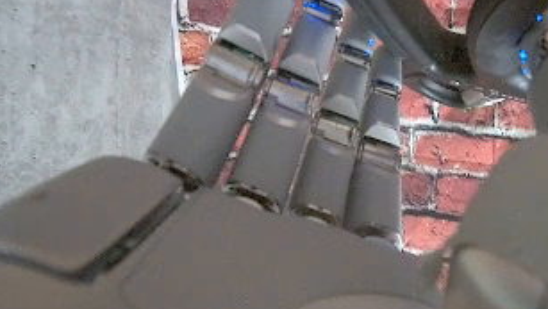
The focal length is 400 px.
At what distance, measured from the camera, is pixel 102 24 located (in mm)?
576

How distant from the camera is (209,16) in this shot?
72.5 cm

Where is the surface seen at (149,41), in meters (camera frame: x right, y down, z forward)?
(-0.189, -0.166, 0.657)

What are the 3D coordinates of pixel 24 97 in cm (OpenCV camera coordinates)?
(-27.4, -6.2, 50.1)

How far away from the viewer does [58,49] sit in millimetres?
527

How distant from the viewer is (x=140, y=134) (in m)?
0.668

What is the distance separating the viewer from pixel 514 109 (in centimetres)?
52.8

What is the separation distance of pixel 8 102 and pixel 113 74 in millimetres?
145

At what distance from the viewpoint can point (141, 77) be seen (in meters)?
0.655

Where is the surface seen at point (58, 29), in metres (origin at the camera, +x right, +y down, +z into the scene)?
(-0.253, -0.142, 0.523)

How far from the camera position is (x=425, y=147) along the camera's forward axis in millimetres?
621

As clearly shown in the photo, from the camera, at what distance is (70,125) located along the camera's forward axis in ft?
1.826

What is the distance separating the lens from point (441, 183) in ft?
2.014
